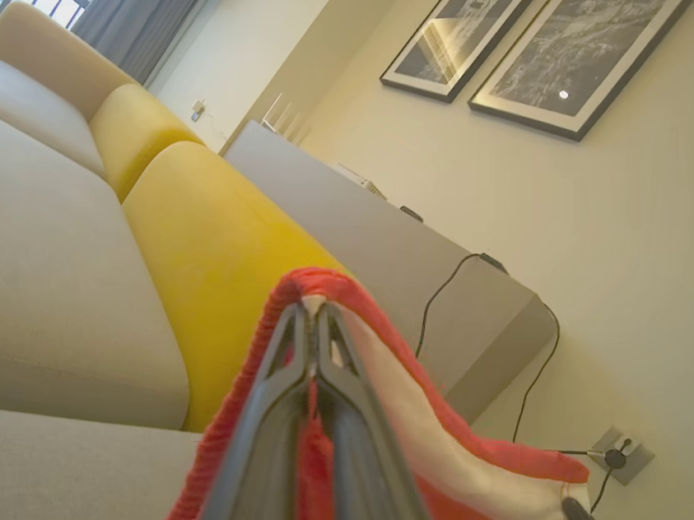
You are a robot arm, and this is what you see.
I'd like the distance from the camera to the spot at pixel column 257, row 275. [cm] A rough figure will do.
85 centimeters

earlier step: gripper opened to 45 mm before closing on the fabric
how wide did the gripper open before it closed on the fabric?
45 mm

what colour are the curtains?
grey

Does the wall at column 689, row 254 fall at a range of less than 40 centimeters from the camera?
no

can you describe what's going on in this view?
a gripper is holding up a piece of red and white fabric in what looks like a living room. there's a sofa on the left, and a long grey surface with a few small items and cables runs along the wall. the whole view is tilted to one side.

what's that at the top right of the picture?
it's a pair of framed pictures hanging up.

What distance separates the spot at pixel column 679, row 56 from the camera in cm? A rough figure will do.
114 centimeters

